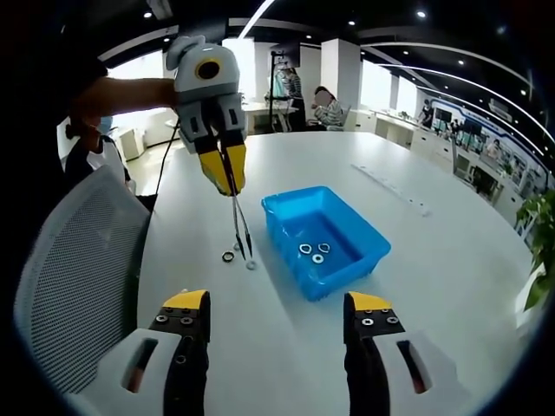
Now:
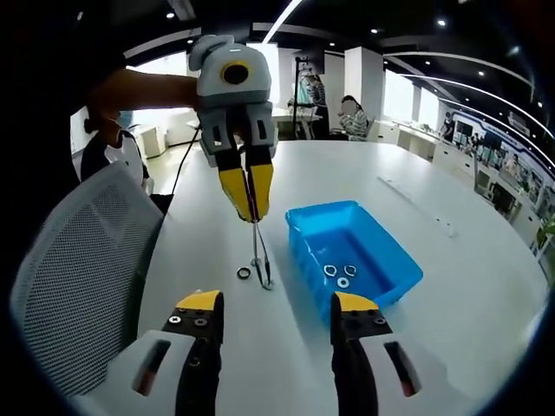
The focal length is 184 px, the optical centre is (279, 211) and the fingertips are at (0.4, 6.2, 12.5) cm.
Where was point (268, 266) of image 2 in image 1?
[249, 249]
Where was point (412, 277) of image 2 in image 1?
[380, 250]
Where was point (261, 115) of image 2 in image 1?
[232, 105]
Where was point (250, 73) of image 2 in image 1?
[221, 68]
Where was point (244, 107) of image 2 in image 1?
[216, 98]
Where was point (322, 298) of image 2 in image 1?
[298, 272]
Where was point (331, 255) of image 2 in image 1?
[306, 235]
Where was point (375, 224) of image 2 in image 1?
[344, 205]
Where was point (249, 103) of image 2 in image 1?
[221, 95]
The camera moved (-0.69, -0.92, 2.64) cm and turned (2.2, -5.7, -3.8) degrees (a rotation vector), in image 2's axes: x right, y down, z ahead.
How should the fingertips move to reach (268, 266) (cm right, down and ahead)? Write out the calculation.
In image 1: (249, 249)
Lens distortion: small
With the camera's turn undone = (249, 249) rotated by (-2.2, 5.7, 3.8) degrees = (265, 254)
Shift in y = 254 − 266 = -12 px
Pixels from centre = 254 − 211 = 43 px
Depth = (focal length × move down − pixels from centre × move ahead) ÷ shift = (184 × (-0.92) − 43 × 2.64) ÷ (-12) = (-169.28 − 113.52) ÷ (-12) = -282.8 ÷ (-12) = 23.6 cm
Right of the camera ≈ -1.4 cm
Down from the camera ≈ 7.3 cm
Offset = (right, down, depth) − fingertips = (-1.4, 7.3, 23.6) − (0.4, 6.2, 12.5) = (-1.8, 1.1, 11.1) cm
Between the fingers? no
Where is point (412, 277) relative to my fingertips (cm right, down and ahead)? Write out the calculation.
In image 1: (380, 250)
Lens distortion: too large to triangulate
Depth by eye ≈ 16.3 cm
Right of the camera ≈ 15.6 cm
Down from the camera ≈ 7.8 cm
Offset = (right, down, depth) − fingertips = (15.6, 7.8, 16.3) − (0.4, 6.2, 12.5) = (15.2, 1.6, 3.8) cm
Between the fingers? no
